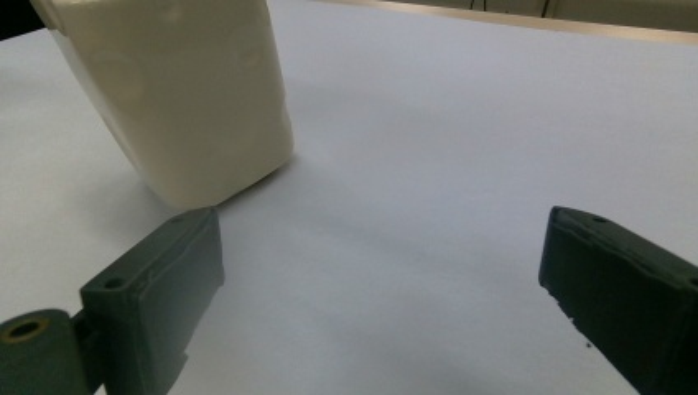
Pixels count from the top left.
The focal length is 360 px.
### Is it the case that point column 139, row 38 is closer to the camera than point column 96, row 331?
nope

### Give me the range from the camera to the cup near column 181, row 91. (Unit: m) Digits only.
0.147

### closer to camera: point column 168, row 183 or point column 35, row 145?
point column 168, row 183

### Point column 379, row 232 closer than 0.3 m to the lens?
yep

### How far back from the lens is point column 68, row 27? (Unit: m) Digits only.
0.123

